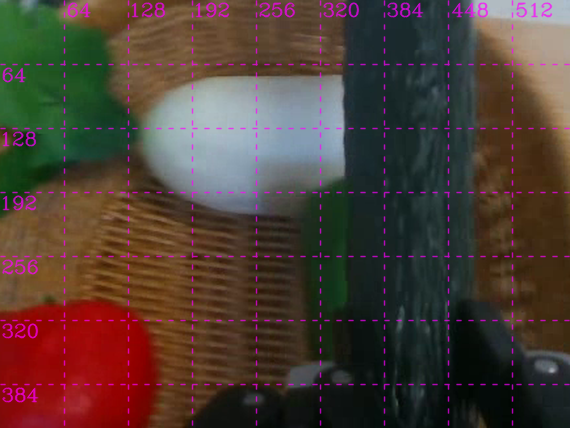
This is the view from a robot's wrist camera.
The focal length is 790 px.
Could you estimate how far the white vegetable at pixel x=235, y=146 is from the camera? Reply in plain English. 315 millimeters.
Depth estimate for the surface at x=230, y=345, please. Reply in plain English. I'd say 343 millimeters.
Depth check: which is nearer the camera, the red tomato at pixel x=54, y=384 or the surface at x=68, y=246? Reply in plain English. The red tomato at pixel x=54, y=384, I think.
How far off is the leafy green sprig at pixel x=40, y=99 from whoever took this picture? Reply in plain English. The camera is 333 millimeters from the leafy green sprig at pixel x=40, y=99.
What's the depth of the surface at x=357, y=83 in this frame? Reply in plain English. Around 181 millimeters.
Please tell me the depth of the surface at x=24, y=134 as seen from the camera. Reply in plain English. 338 millimeters.
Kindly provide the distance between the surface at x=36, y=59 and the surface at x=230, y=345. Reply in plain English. The distance is about 146 millimeters.
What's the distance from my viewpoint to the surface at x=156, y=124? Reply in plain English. It's about 328 millimeters away.
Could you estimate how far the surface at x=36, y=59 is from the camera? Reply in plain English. 329 millimeters, roughly.
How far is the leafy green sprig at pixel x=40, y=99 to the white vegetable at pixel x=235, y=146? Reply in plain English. approx 88 millimeters
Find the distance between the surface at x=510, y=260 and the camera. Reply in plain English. It's roughly 319 millimeters from the lens.
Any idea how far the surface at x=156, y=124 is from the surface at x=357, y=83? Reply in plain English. It comes to 163 millimeters.
